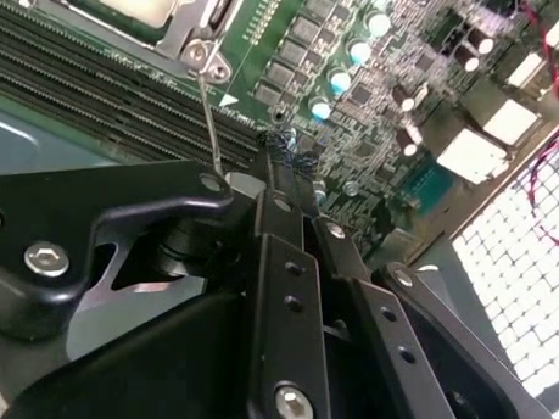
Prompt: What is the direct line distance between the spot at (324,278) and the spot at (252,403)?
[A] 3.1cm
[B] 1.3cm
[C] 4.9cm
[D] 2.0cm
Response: [C] 4.9cm

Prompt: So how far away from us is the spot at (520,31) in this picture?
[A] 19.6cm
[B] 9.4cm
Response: [A] 19.6cm

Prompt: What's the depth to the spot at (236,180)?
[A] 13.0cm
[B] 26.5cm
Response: [A] 13.0cm

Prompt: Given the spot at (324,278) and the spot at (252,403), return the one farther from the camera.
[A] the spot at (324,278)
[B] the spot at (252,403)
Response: [A] the spot at (324,278)

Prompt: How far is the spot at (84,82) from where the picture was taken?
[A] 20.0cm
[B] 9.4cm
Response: [A] 20.0cm

